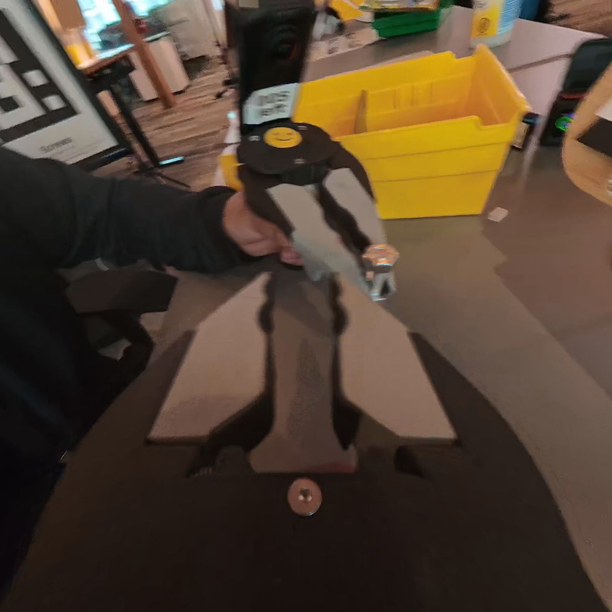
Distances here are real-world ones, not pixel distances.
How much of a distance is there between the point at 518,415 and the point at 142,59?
17.978ft

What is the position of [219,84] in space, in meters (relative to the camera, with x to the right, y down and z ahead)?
(-1.389, -3.576, 4.498)

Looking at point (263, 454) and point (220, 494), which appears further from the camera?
point (263, 454)

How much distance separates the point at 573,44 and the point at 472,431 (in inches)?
33.47

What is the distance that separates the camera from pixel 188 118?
12.151 ft

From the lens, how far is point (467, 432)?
0.215 ft

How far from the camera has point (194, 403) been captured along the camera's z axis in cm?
7.1

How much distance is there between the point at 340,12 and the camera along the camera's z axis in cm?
118.4

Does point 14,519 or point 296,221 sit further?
point 14,519

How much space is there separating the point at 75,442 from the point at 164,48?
5967mm

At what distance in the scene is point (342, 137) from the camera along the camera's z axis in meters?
0.26

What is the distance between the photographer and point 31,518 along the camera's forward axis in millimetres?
250

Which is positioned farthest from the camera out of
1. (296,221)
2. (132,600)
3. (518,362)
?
(518,362)

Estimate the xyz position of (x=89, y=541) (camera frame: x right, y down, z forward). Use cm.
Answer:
(-3.6, 3.9, 4.7)

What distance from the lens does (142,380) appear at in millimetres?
76

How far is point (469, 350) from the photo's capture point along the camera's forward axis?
217 millimetres

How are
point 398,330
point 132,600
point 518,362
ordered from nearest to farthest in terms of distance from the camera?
point 132,600 < point 398,330 < point 518,362

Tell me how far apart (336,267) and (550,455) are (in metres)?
0.17

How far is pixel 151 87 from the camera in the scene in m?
4.34

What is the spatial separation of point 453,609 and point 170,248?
0.38 meters

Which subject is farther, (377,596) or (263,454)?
(263,454)

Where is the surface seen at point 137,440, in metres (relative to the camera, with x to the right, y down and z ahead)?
(-0.037, 0.029, 0.062)

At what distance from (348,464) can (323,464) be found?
1.6 centimetres
